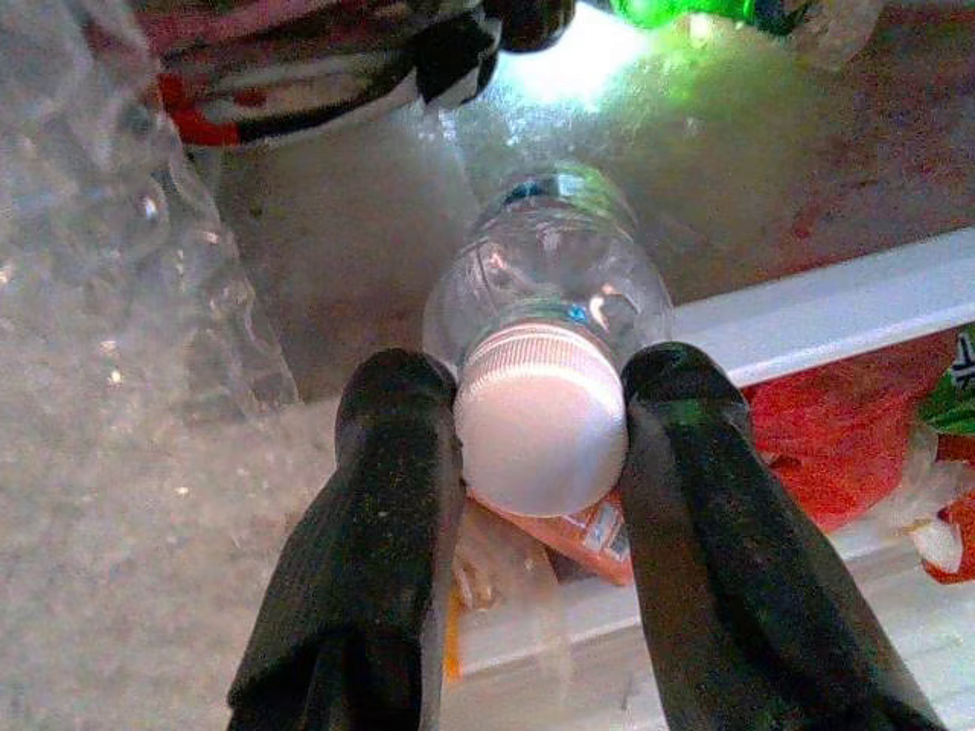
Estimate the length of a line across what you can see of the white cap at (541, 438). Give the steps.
Actual span: about 2.9 cm
Endpoints: (541, 323), (541, 515)
Span in pixels = 515 - 323 = 192 px
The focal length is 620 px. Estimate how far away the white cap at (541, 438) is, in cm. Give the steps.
Distance from the camera = focal length * actual span / span in pixels = 620 * 2.9 / 192 = 9.4 cm
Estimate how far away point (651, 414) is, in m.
0.08
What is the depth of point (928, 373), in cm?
32.0
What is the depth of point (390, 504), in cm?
6.4
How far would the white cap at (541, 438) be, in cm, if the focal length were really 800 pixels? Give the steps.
Distance from the camera = focal length * actual span / span in pixels = 800 * 2.9 / 192 = 12.1 cm
